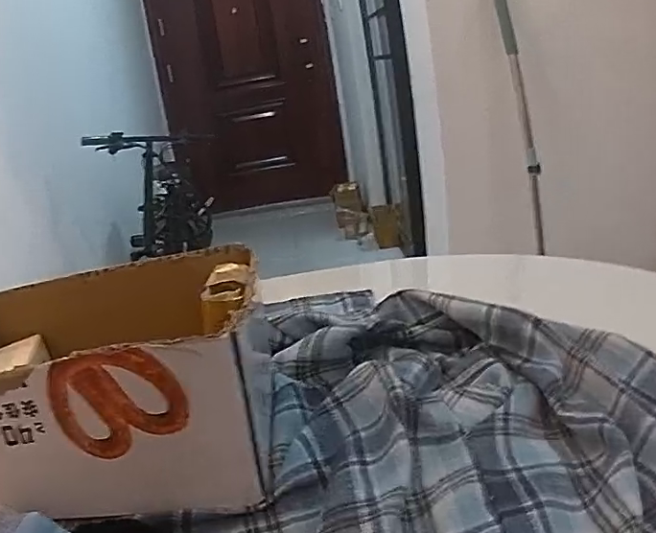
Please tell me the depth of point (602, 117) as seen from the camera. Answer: roughly 61.1 inches
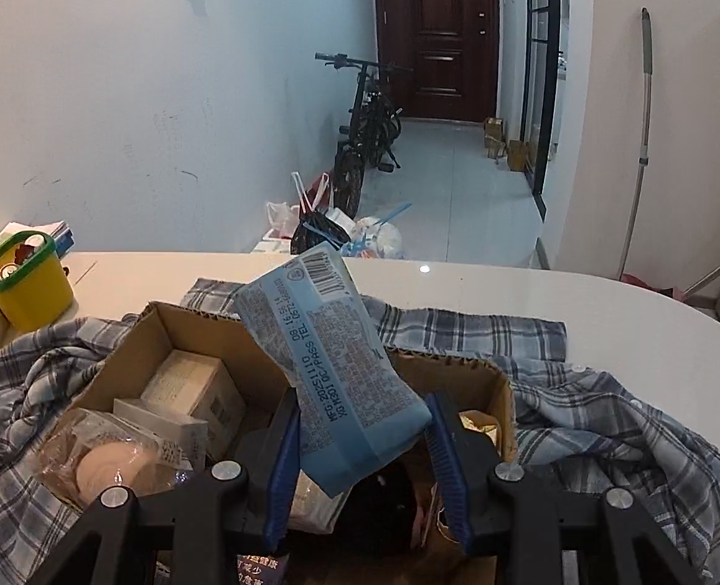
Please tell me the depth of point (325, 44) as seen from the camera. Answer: roughly 79.1 inches
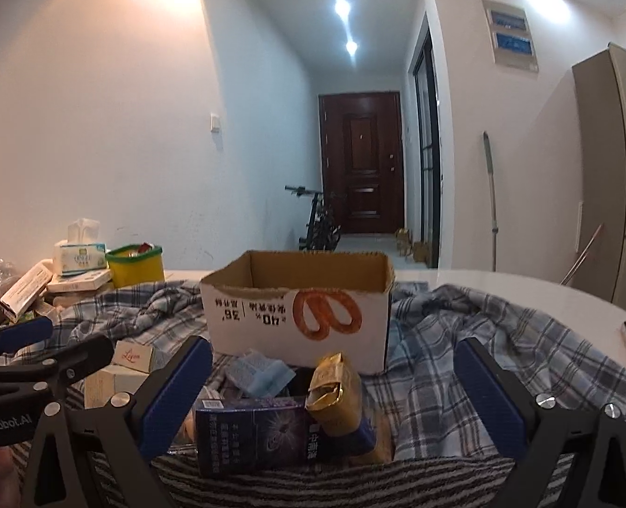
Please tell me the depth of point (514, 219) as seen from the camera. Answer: roughly 53.7 inches
